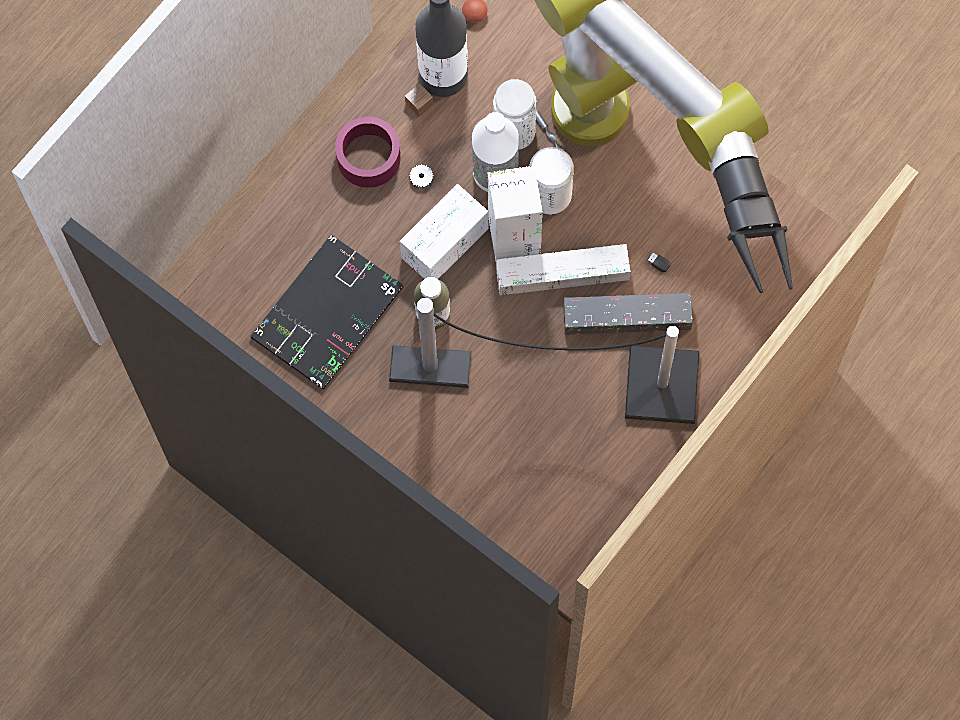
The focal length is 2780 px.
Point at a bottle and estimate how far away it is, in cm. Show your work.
Location: (493, 147)
Edge pixels: (472, 152), (517, 152)
Apparent size = 517 - 472 = 45 px
Real size ~ 6.7 cm
Depth = focal length * real size / apparent size = 2780 * 6.7 / 45 = 413.9 cm
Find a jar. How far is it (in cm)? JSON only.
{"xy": [518, 108], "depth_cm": 414.0}
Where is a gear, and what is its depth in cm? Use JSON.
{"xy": [421, 181], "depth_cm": 424.6}
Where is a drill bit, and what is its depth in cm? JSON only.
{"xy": [547, 130], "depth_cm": 427.2}
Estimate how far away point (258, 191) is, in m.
4.956
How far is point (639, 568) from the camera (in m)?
4.131
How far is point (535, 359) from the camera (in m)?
4.177
